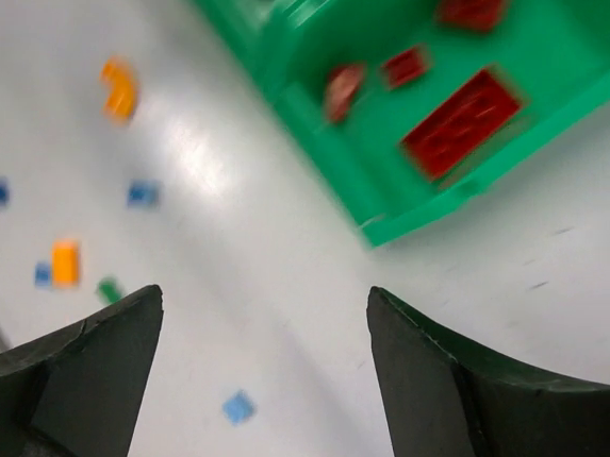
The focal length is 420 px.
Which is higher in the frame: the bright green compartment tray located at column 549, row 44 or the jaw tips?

the bright green compartment tray located at column 549, row 44

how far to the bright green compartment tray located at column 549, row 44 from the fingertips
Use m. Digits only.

0.232

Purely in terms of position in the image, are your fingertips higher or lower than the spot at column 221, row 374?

higher

